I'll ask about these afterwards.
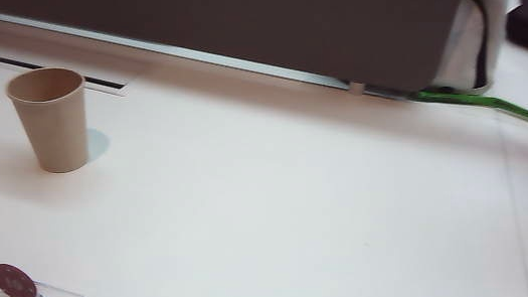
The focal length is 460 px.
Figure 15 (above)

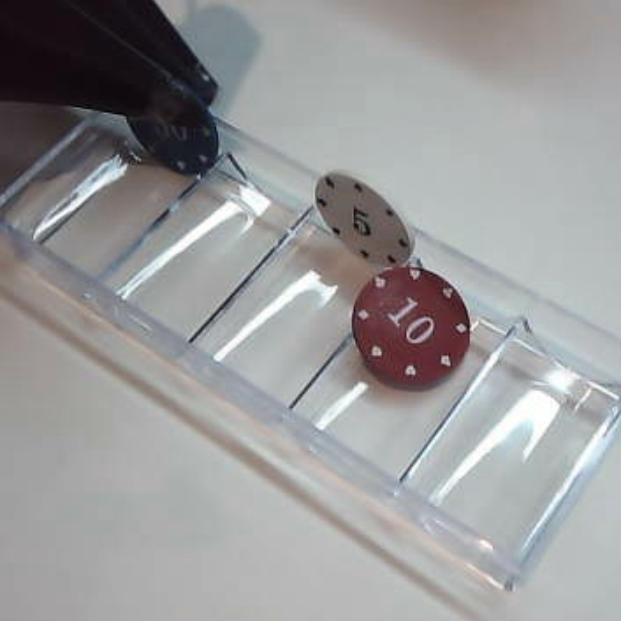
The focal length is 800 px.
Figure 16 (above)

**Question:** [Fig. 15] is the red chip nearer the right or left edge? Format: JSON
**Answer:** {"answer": "left"}

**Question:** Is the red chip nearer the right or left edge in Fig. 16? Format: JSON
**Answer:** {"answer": "right"}

